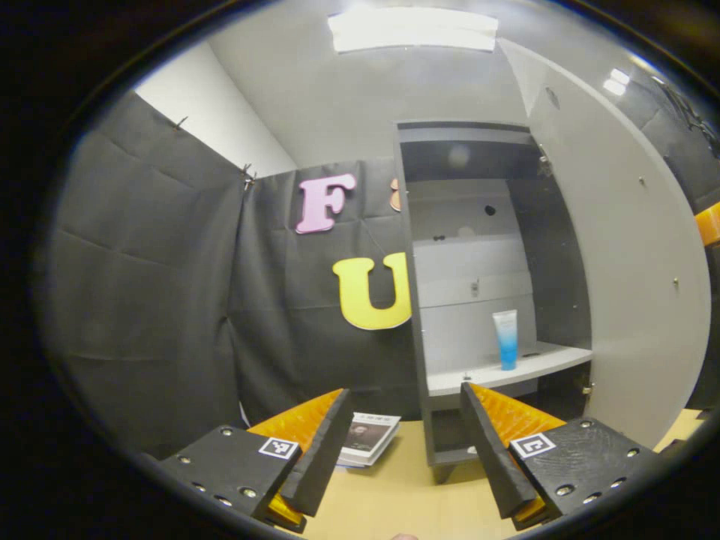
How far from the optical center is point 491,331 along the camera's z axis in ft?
1.974

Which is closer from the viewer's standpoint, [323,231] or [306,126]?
[323,231]

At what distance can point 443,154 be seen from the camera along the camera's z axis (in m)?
0.555

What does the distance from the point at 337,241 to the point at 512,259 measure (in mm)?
711

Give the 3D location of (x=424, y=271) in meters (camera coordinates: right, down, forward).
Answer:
(0.192, 0.004, 0.693)

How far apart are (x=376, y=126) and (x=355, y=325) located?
2.125 metres

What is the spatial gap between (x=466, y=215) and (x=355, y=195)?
0.582m

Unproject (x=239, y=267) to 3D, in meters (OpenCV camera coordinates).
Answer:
(-0.572, -0.015, 1.031)

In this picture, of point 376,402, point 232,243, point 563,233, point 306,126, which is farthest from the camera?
point 306,126

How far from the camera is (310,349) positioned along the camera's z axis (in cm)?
92.0

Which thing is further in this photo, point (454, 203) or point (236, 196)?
point (236, 196)

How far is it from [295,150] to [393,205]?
1.999 meters

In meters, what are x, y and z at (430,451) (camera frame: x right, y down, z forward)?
(0.111, 0.397, 0.319)

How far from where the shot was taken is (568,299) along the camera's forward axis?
0.403 meters

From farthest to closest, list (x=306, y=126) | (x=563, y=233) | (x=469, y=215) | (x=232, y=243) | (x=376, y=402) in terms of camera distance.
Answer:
(x=306, y=126) → (x=232, y=243) → (x=376, y=402) → (x=469, y=215) → (x=563, y=233)

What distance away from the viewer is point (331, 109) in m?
1.741

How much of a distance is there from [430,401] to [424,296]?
14.86 inches

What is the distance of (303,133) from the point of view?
207.7 centimetres

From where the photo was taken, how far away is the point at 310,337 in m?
0.932

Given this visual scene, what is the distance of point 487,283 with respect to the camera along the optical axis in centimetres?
64.1

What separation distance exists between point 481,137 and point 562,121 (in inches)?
8.81

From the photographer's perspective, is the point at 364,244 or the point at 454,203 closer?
the point at 454,203

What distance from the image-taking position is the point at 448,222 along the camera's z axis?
72.0cm
